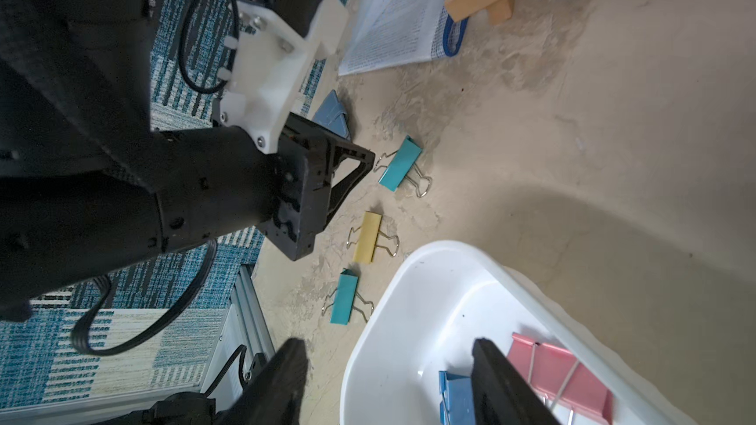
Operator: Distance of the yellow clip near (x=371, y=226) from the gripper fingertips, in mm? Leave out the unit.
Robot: 222
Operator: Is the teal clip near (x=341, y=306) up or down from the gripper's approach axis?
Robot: down
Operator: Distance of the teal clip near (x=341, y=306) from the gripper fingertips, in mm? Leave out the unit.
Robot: 241
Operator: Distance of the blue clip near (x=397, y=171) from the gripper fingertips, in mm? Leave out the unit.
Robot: 217
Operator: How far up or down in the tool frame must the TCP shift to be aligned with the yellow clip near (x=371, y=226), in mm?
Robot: down by 86
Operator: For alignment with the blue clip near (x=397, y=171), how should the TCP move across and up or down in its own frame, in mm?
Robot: right by 8 / down by 31
